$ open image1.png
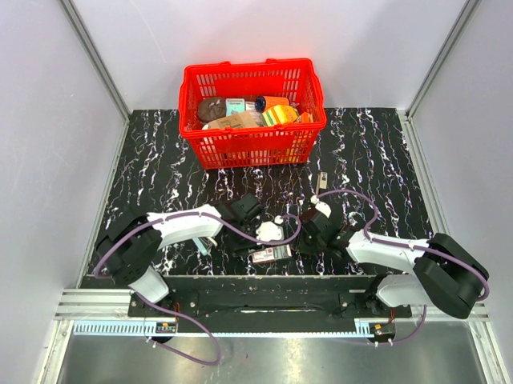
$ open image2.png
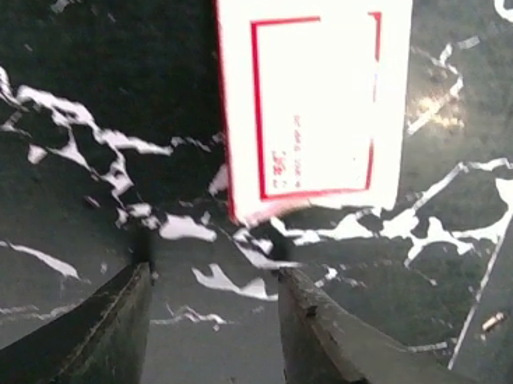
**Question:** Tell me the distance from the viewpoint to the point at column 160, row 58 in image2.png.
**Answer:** 12 cm

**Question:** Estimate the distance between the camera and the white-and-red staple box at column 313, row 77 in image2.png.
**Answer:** 12 cm

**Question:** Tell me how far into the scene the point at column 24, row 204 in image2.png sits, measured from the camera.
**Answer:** 14 cm

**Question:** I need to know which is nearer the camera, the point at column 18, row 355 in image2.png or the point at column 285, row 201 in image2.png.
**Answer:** the point at column 18, row 355 in image2.png

